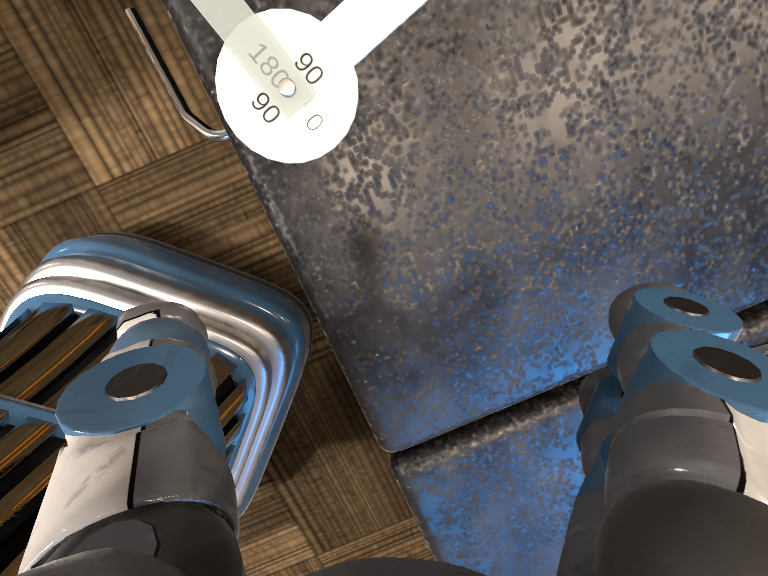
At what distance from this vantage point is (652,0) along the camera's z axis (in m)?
0.207

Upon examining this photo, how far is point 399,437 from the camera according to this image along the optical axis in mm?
263

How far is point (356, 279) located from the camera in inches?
9.16

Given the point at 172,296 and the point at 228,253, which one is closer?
the point at 172,296

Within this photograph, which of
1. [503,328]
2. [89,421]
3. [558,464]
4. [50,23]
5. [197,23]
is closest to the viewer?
[89,421]

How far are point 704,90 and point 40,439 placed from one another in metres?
0.619

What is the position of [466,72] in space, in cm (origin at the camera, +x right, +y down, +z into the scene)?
(4.8, -12.6, 20.8)

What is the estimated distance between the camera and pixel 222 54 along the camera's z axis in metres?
0.194

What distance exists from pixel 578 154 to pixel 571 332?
120mm

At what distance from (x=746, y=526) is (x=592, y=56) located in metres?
0.252

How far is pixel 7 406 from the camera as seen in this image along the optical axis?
14.19 inches

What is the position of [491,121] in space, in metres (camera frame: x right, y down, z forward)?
(0.065, -0.101, 0.215)

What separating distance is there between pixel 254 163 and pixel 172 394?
0.175 metres

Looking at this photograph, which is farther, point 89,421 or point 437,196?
point 437,196

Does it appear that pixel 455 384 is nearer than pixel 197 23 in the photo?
No

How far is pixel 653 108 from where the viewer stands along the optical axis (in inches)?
8.68

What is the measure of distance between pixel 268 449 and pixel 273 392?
159 mm

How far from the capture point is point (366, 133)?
0.212 meters

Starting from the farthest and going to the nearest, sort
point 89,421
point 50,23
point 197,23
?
point 50,23 → point 197,23 → point 89,421

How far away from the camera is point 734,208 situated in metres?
0.241

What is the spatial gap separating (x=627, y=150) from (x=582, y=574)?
0.244 metres

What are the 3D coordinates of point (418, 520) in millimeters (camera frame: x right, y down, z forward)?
(28, 188, 286)

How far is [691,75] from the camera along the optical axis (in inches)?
8.58
